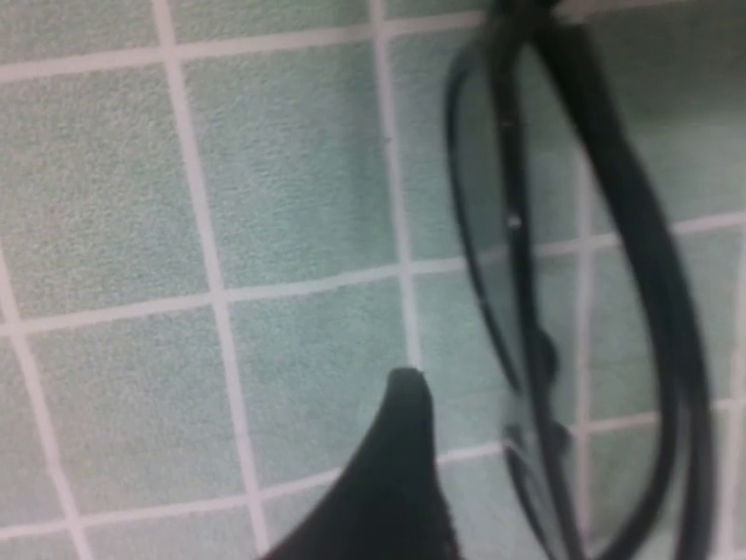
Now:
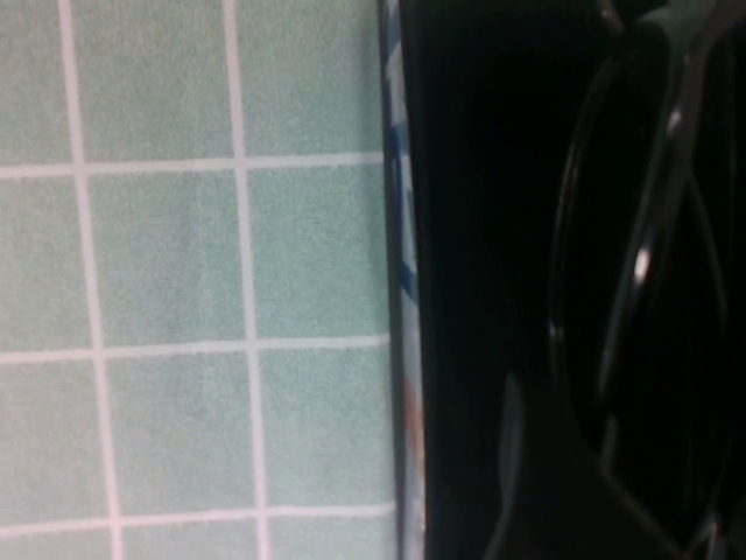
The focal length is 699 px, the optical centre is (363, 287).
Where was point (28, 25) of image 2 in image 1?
out of view
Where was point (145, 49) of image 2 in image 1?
out of view
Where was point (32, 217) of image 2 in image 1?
out of view
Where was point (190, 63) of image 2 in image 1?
out of view
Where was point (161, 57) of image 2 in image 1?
out of view
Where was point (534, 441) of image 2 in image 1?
on the gripper
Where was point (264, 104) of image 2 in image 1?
out of view
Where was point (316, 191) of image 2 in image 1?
out of view
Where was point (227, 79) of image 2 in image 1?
out of view
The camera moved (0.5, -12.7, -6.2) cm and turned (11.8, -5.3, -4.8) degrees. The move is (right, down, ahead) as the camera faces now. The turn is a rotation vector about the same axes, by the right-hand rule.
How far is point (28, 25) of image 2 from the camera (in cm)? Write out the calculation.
In image 1: out of view, so can't triangulate
Estimated depth ≈ 17.3 cm
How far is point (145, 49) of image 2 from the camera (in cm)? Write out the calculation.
In image 1: out of view, so can't triangulate
Estimated depth ≈ 17.5 cm
